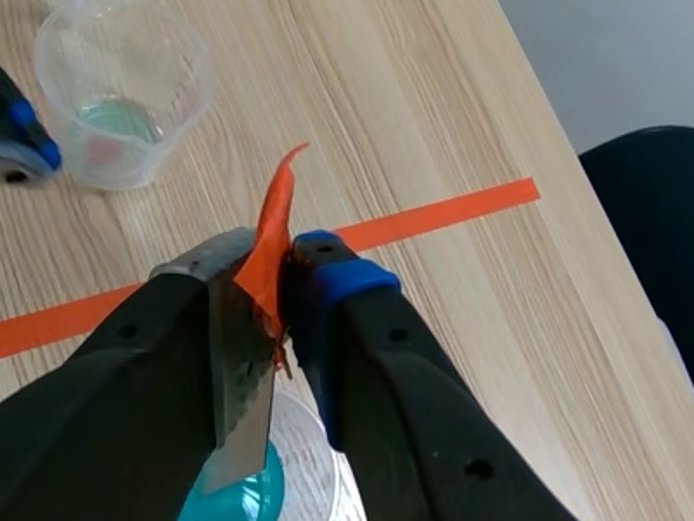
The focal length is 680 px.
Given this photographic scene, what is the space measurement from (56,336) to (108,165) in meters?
0.102

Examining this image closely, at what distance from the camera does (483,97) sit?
588 millimetres

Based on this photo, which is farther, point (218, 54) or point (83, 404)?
point (218, 54)

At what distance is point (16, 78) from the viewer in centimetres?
42.7

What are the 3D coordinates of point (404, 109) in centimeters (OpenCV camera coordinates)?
(4.6, -12.2, 54.7)

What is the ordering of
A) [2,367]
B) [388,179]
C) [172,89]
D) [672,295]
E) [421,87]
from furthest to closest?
1. [672,295]
2. [421,87]
3. [388,179]
4. [172,89]
5. [2,367]

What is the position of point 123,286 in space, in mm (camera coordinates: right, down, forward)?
(-135, 16, 411)

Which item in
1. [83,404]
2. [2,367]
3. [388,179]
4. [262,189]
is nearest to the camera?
[83,404]

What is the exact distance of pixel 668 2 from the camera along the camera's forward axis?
990mm

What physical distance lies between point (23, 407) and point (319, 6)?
0.525 m

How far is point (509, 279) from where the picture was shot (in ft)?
1.750

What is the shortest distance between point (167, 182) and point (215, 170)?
3.5cm

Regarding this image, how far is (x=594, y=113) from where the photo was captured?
123.2 cm

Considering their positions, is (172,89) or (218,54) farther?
(218,54)

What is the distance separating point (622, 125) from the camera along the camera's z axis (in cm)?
122.9

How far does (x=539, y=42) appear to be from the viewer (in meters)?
1.136

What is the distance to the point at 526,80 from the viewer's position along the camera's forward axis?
61.7 cm

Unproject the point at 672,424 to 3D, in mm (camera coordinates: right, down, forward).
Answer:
(266, 135, 554)

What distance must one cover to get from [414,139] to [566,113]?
81.8 cm

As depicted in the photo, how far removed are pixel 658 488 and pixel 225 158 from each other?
0.415 metres

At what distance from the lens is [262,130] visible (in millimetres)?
487

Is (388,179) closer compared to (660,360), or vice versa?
(388,179)

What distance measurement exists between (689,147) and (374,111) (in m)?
0.288
